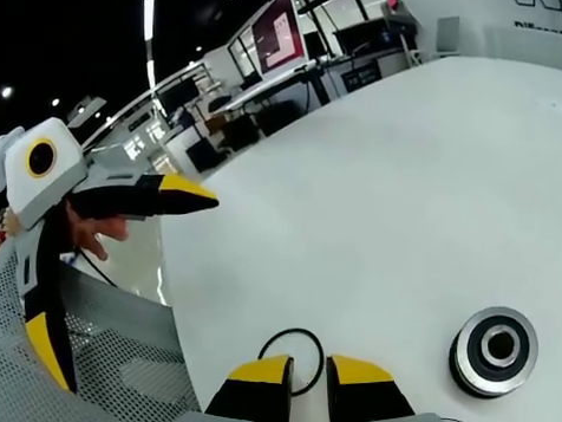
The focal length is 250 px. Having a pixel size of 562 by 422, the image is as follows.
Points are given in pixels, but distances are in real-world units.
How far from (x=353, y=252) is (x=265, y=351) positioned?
0.091 meters

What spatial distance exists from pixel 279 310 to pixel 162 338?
12.0 cm

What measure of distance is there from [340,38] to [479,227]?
3737 millimetres

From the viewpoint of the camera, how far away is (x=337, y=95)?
1.884m

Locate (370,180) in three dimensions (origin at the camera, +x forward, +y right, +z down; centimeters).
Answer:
(23.2, 8.6, -3.1)

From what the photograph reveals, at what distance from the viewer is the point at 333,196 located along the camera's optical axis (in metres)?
0.237

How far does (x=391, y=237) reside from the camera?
0.164 m

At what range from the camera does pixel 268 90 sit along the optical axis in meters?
0.572

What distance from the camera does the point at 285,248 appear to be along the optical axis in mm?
207

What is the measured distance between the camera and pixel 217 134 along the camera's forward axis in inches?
146.98

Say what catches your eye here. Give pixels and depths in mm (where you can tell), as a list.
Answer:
- small metal wheel (496, 350): 60 mm
- thin black rubber ring (293, 358)

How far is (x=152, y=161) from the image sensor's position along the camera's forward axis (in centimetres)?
467.0

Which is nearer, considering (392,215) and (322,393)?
(322,393)

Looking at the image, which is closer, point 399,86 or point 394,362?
point 394,362

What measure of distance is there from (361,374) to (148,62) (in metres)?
5.184

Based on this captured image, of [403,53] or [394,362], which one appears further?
[403,53]

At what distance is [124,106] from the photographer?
4.316 m

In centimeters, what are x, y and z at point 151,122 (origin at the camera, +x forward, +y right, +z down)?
(446.4, -270.4, -186.7)
